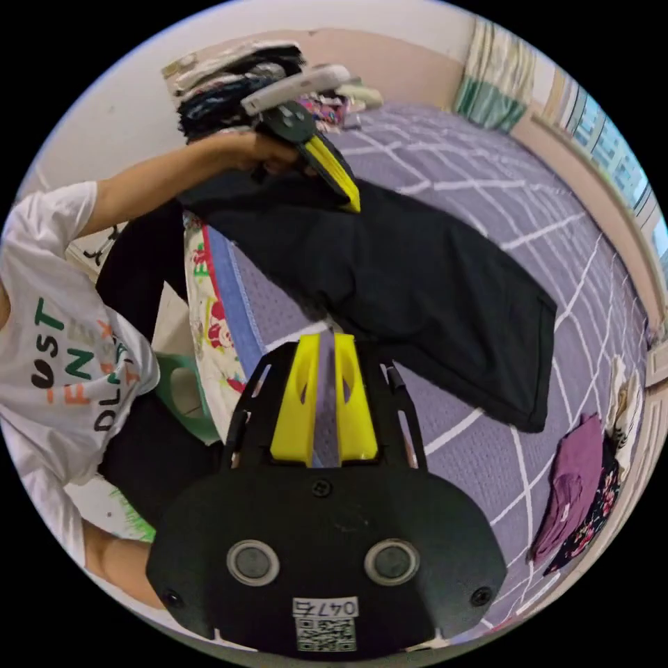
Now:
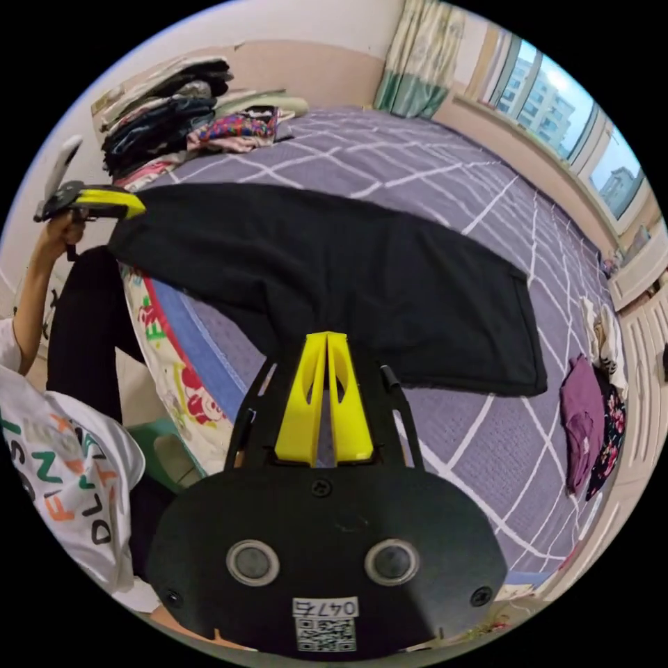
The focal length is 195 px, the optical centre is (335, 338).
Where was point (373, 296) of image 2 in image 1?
[381, 278]
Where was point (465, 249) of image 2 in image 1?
[494, 260]
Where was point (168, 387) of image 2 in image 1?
[198, 315]
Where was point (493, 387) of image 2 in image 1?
[481, 400]
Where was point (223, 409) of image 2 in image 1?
[234, 338]
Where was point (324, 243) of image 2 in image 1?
[355, 226]
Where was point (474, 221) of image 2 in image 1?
[518, 240]
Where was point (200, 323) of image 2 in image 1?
[237, 270]
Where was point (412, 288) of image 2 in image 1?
[422, 280]
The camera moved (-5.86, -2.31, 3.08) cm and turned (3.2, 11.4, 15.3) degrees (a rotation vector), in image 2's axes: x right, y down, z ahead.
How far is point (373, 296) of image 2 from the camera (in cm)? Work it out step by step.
Match in image 1: (381, 278)
Lens distortion: small
Without the rotation = (381, 278) rotated by (-3.2, -11.4, -15.3) degrees = (326, 286)
Parallax in x = 326 - 373 = -47 px
Pixels from centre = 326 - 335 = -9 px
Depth = (focal length · move right - pixels from centre · move ahead) / parallax = (195 · (-5.86) - (-9) · 3.08) / (-47) = (-1142.7 - (-27.72)) / (-47) = -1114.98 / (-47) = 23.7 cm
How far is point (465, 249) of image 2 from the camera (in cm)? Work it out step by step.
Match in image 1: (494, 260)
Lens distortion: too large to triangulate
Depth by eye ≈ 31.2 cm
